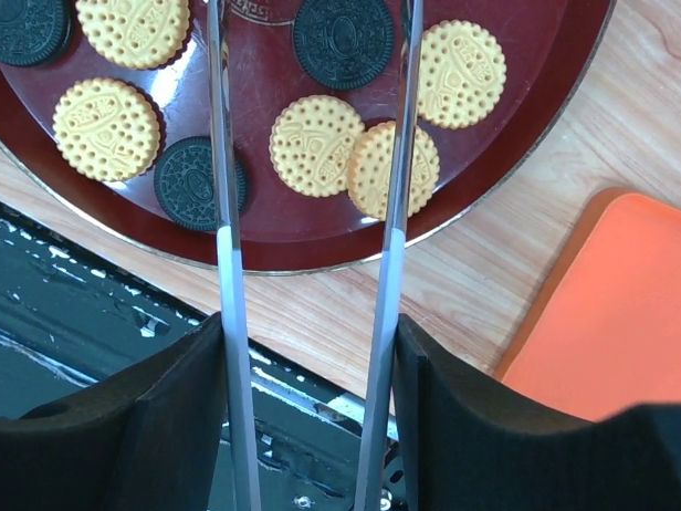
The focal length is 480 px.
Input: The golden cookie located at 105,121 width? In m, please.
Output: Around 0.048 m.
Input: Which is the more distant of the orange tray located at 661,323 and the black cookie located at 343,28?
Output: The orange tray.
